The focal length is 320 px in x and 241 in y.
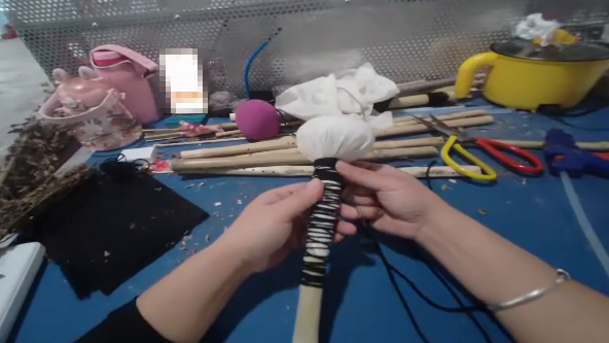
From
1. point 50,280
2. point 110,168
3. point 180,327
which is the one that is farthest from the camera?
point 110,168

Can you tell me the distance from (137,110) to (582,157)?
0.72 m

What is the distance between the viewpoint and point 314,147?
0.31 meters

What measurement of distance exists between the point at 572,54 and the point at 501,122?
189 mm

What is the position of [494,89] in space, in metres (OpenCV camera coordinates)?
(0.349, -0.205, 0.620)

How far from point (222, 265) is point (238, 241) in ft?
0.09

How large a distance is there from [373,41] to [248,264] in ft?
1.90

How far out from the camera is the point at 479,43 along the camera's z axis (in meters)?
0.64

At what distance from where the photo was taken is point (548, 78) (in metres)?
0.56

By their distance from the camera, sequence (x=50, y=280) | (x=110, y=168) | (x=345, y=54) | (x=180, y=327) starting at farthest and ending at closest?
1. (x=345, y=54)
2. (x=110, y=168)
3. (x=50, y=280)
4. (x=180, y=327)

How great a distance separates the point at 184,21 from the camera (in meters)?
0.53

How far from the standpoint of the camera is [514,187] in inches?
17.65

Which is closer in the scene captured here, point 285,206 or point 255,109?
point 285,206

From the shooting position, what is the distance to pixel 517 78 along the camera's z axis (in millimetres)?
577

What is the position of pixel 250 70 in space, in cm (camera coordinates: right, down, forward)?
(-11.1, -27.2, 61.5)

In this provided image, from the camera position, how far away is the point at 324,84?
1.829 feet

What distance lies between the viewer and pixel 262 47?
1.909 ft

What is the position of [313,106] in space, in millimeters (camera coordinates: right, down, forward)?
(14, -148, 539)

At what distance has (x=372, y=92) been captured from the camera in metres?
0.56

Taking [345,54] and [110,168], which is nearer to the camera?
[110,168]

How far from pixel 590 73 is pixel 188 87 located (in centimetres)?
70.6

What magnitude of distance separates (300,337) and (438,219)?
16.4 centimetres

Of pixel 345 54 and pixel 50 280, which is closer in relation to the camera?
pixel 50 280
